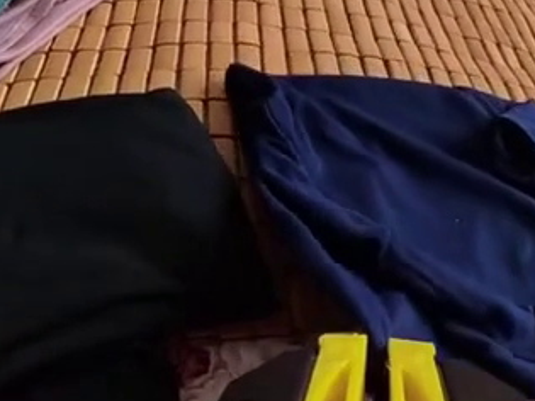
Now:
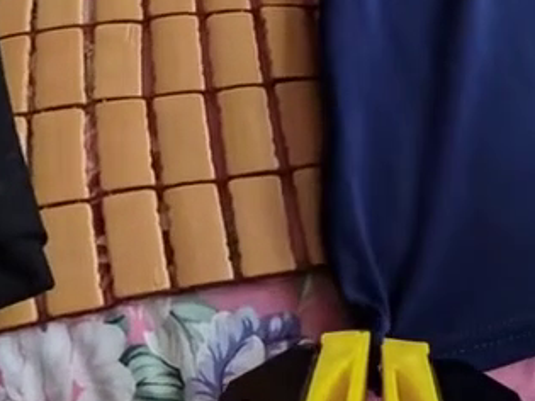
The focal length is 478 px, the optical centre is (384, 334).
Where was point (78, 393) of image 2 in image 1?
hidden
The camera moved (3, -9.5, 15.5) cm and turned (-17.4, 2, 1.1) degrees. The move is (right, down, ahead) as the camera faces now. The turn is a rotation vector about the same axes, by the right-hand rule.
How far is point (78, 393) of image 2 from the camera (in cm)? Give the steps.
Same point in image 1: hidden, so can't triangulate
Depth by eye ≈ 17.4 cm
